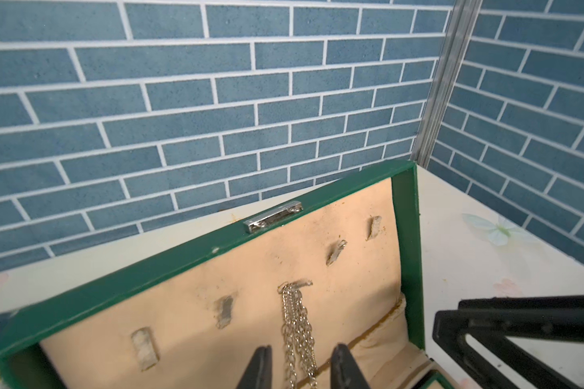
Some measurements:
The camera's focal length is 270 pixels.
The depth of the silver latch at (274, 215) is 0.14 meters.
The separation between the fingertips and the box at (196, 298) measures 0.06 meters.
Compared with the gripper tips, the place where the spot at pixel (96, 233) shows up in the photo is higher.
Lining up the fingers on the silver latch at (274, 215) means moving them 0.01 meters left and 0.02 meters up.
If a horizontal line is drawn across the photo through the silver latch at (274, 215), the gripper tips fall below it.
